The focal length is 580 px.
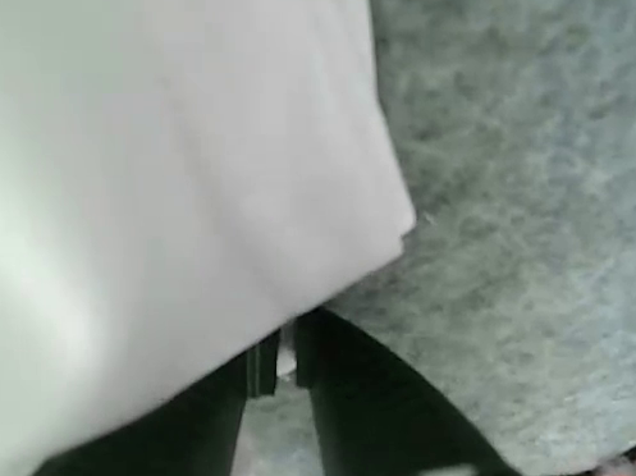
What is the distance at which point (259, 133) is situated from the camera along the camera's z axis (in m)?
0.084

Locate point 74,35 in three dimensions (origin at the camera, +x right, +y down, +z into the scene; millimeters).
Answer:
(-30, -25, 69)

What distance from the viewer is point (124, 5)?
6.8cm

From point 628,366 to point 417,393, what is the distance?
86mm

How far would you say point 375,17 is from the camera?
0.242ft

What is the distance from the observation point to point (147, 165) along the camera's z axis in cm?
8.4

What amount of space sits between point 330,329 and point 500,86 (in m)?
0.056

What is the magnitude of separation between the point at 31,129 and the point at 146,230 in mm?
24

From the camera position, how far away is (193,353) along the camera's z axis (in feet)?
0.363

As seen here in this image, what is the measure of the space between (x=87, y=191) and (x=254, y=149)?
0.025 m

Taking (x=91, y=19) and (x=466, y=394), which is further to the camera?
(x=466, y=394)

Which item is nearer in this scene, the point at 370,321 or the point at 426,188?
the point at 426,188

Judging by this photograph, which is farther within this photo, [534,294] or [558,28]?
[534,294]

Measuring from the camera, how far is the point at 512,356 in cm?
14.1

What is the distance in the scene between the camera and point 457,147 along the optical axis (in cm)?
9.2

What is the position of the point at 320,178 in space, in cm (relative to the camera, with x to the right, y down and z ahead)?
(0.0, -0.9, 9.1)

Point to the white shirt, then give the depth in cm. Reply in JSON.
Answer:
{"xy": [128, 101], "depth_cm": 7.7}

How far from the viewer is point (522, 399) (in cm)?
15.8
